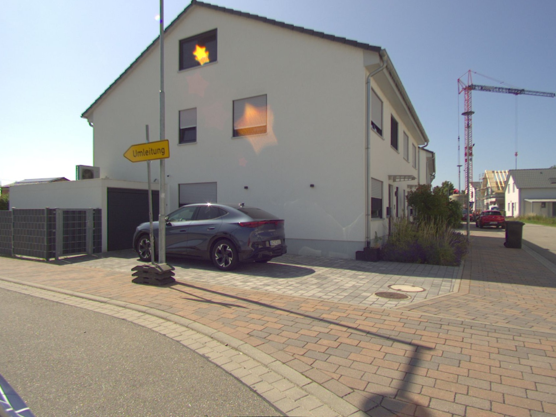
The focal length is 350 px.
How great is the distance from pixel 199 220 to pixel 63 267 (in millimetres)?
3627

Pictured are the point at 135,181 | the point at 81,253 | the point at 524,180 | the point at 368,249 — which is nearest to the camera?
the point at 368,249

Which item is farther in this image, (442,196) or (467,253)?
(442,196)

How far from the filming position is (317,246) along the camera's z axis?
10.9 meters

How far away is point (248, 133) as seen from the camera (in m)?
12.3

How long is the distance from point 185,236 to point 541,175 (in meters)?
62.7

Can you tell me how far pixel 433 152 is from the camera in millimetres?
27741

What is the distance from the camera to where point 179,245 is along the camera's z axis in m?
8.74

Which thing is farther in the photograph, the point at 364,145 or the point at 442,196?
the point at 442,196

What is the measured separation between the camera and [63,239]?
10.1 meters

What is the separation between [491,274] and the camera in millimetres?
7926

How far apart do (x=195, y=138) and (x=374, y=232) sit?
742cm

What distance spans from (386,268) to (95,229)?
896 cm

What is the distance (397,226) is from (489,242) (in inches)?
241

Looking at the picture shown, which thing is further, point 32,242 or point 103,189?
point 103,189

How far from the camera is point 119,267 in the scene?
855cm

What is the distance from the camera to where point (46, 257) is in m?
9.67

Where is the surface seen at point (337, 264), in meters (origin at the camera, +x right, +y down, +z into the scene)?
(1.56, 1.43, 9.19)

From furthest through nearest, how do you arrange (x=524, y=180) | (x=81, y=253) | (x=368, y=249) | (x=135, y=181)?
(x=524, y=180), (x=135, y=181), (x=81, y=253), (x=368, y=249)

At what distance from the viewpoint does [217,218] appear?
8.35 metres

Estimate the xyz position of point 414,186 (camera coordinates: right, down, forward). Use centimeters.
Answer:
(720, -115, 1846)

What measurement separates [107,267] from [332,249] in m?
6.27

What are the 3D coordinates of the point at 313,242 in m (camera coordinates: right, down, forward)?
(1.12, 1.02, 10.96)
